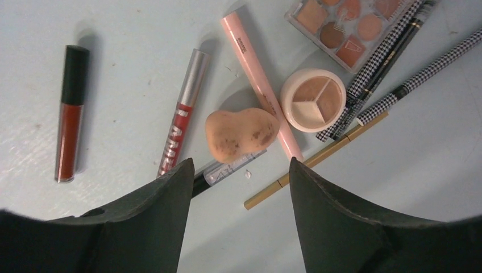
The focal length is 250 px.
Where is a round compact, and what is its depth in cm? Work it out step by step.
Pixel: (314, 93)
Edges: (281, 100), (345, 100)
Span in pixels = 345 - 281 = 64 px
Real span: about 5.0 cm
Depth = focal length * real span / span in pixels = 250 * 5.0 / 64 = 19.5 cm
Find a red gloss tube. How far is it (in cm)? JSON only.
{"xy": [73, 98], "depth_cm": 16.6}
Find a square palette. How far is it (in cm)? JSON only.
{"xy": [347, 25], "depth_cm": 17.9}
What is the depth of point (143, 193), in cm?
9.2
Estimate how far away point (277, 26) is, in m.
0.177
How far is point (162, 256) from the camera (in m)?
0.090
